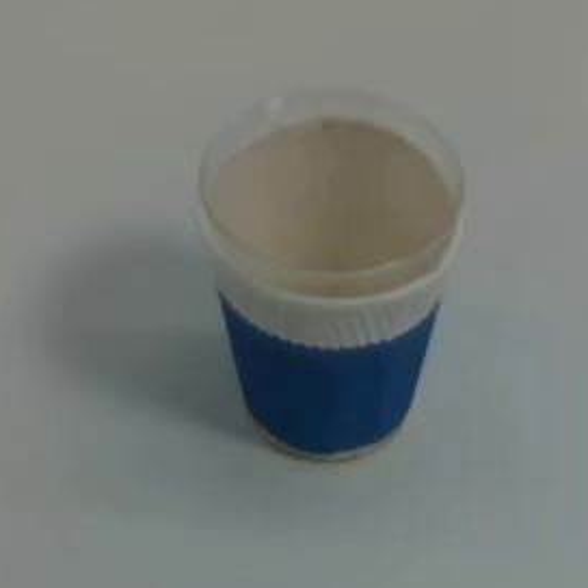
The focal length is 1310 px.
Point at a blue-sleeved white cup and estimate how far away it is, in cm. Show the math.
Position in the image: (333, 191)
Edges: (331, 91), (331, 459)
Span in pixels = 459 - 91 = 368 px
Real span ≈ 11.3 cm
Distance from the camera = focal length · real span / span in pixels = 1310 · 11.3 / 368 = 40.2 cm
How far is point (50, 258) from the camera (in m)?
0.483
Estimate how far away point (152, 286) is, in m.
0.474
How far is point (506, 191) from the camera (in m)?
0.507
